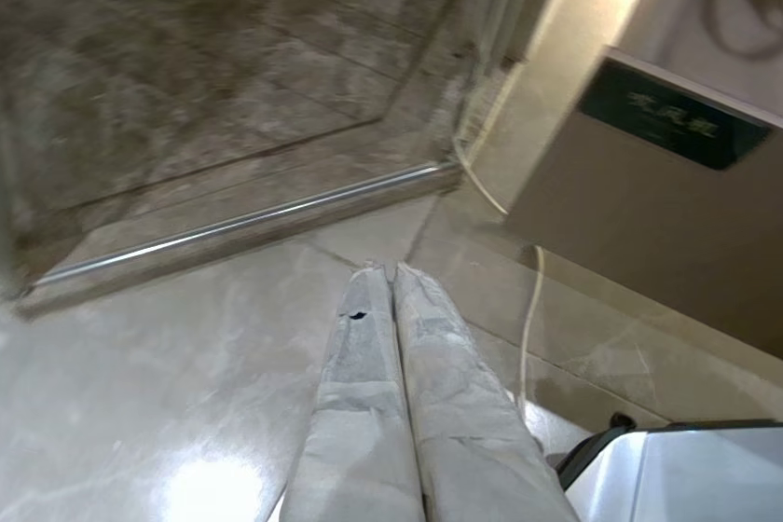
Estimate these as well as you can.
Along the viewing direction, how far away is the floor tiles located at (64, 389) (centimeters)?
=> Approximately 76.9 cm.
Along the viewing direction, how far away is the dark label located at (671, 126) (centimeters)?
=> Approximately 35.5 cm.
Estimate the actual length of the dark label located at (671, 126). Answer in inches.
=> That's around 3.8 in.
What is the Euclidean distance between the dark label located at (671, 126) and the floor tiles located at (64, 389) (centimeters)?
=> About 71.2 cm.
